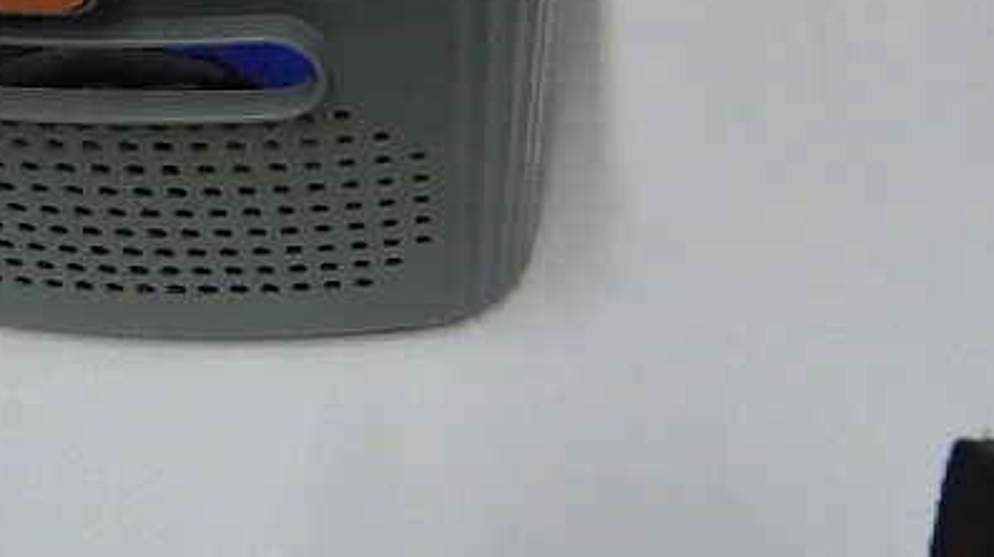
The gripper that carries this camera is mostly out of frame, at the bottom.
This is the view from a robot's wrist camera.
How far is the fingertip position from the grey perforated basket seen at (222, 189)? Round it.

~25 centimetres.

